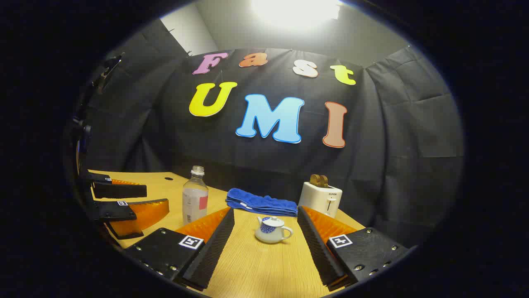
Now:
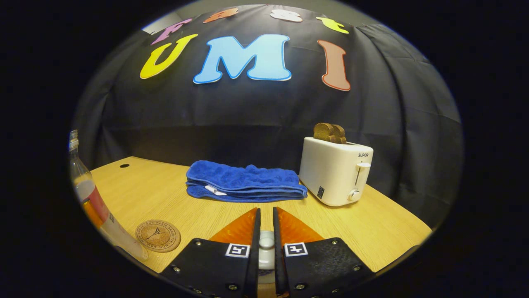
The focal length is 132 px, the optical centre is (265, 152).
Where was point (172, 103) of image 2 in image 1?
[218, 145]
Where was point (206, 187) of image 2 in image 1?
[241, 203]
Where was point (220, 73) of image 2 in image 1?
[254, 131]
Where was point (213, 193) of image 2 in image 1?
[245, 207]
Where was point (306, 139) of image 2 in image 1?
[304, 183]
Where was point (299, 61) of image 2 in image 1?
[308, 125]
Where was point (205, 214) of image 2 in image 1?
[240, 216]
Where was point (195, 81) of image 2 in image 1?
[237, 133]
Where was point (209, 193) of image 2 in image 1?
[242, 206]
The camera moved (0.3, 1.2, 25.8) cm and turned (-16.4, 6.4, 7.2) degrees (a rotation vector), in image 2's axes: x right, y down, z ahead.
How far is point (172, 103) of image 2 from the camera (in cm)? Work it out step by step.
Match in image 1: (218, 145)
Lens distortion: too large to triangulate
Estimated depth ≈ 37.8 cm
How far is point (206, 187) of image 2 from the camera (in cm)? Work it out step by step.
Match in image 1: (241, 203)
Lens distortion: too large to triangulate
Estimated depth ≈ 28.8 cm
